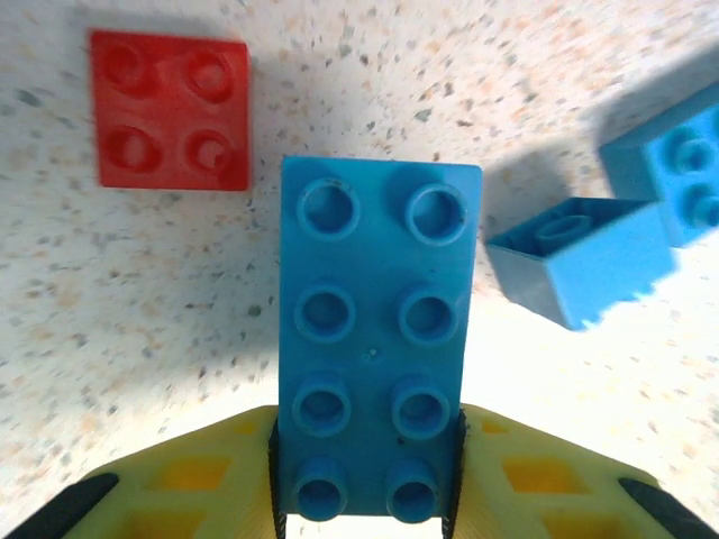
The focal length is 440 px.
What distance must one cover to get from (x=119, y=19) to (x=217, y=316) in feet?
0.252

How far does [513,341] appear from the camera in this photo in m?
0.136

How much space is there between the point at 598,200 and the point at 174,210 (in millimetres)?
114

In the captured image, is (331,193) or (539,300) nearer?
(331,193)

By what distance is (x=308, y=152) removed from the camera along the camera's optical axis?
0.116m

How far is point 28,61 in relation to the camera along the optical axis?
0.102 meters

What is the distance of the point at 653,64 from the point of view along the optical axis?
127 millimetres

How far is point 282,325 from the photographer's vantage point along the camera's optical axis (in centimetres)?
7.1

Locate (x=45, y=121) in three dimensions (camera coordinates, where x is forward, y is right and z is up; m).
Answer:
(0.105, -0.076, 0.036)

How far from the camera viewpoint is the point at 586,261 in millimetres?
100

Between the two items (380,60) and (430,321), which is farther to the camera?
(380,60)

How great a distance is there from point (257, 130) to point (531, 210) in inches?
3.20

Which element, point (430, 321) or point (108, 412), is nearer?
point (430, 321)

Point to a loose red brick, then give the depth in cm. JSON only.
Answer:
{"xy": [171, 110], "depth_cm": 9.2}

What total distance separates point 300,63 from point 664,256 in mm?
101

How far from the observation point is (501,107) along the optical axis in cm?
12.2

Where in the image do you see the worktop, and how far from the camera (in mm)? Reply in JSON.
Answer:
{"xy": [135, 314], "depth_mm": 116}

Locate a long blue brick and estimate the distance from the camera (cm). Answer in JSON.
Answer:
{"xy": [376, 337], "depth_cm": 7.1}

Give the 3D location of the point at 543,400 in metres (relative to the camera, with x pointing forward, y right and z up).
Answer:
(0.142, 0.060, -0.043)

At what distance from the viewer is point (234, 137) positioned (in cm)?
9.6
